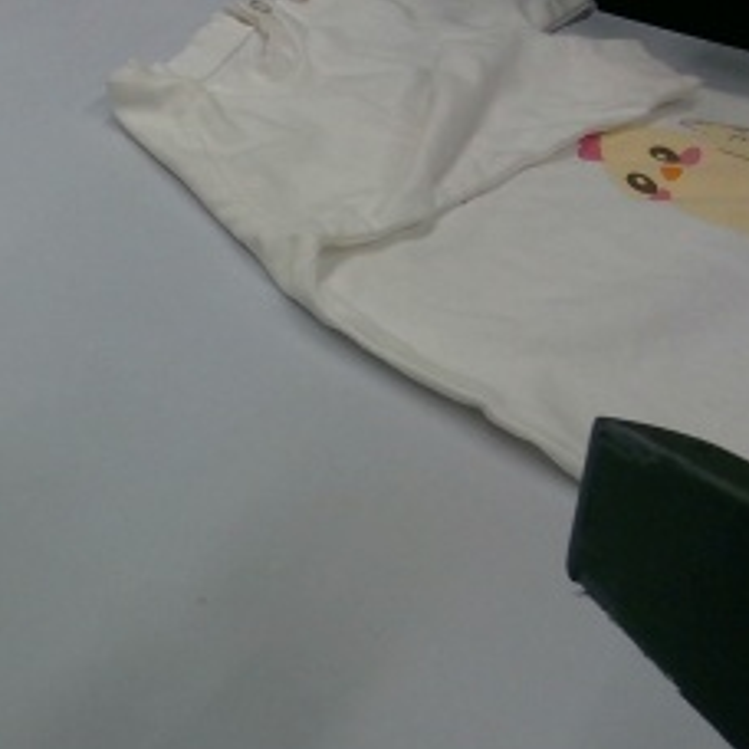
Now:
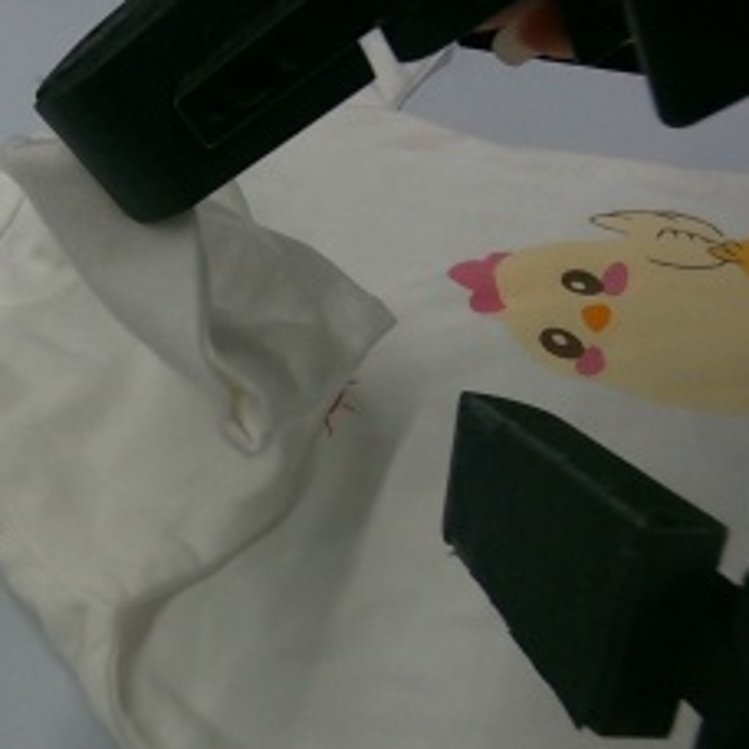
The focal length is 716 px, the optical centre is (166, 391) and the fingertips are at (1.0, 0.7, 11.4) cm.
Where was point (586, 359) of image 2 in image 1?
[656, 194]
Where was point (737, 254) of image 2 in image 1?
out of view
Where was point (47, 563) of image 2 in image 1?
[267, 215]
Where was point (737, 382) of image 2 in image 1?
out of view
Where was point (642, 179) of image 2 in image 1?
[730, 105]
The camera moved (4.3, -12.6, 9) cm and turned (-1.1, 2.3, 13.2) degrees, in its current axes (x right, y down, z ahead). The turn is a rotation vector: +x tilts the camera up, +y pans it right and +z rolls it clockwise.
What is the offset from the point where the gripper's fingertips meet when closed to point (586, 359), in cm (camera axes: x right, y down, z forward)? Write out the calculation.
Match in image 1: (656, 194)
Lens distortion: small
Without the rotation = (656, 194) rotated by (1.1, -2.3, -13.2) degrees = (561, 82)
Shift in y = 82 − 359 = -277 px
Pixels from centre = 82 − 391 = -309 px
Depth = (focal length × move down − pixels from centre × move ahead) ÷ shift = (716 × (-12.6) − (-309) × 9) ÷ (-277) = (-9021.6 − (-2781)) ÷ (-277) = -6240.6 ÷ (-277) = 22.5 cm
Right of the camera = (x − centre x) × depth ÷ focal length = (586 − 166) × 22.5 ÷ 716 = 13.2 cm
Down from the camera = (y − centre y) × depth ÷ focal length = (359 − 391) × 22.5 ÷ 716 = -1.0 cm
From the fingertips = (right, down, depth) − fingertips = (13.2, -1.0, 22.5) − (1.0, 0.7, 11.4) = (12.2, -1.7, 11.1) cm
Between the fingers? no
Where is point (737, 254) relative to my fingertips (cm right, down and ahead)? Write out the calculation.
Match in image 1: out of view, so can't triangulate
Depth ≈ 23.8 cm
Right of the camera ≈ 19.2 cm
Down from the camera ≈ -4.6 cm
From the fingertips = (right, down, depth) − fingertips = (19.2, -4.6, 23.8) − (1.0, 0.7, 11.4) = (18.2, -5.3, 12.4) cm
Between the fingers? no
